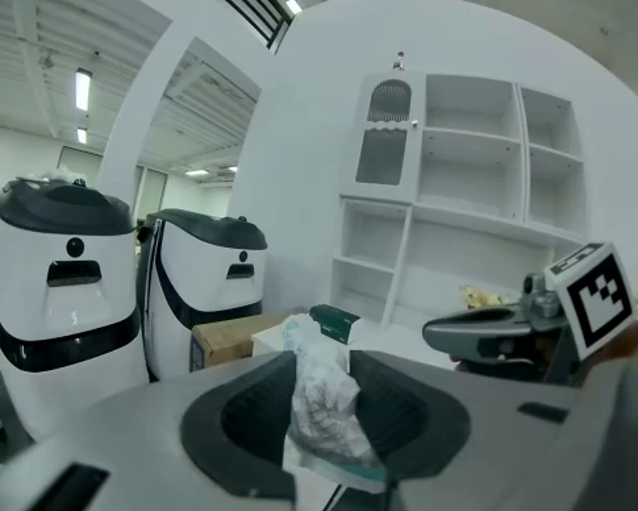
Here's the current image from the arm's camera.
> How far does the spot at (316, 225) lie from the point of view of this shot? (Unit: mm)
1151 millimeters
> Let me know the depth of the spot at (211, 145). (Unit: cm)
351 centimeters
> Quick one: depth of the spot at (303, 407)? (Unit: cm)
9 centimeters
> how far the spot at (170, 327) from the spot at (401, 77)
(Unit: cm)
152 centimeters
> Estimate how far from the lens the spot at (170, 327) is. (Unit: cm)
72 centimeters
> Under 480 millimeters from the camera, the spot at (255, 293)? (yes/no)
No
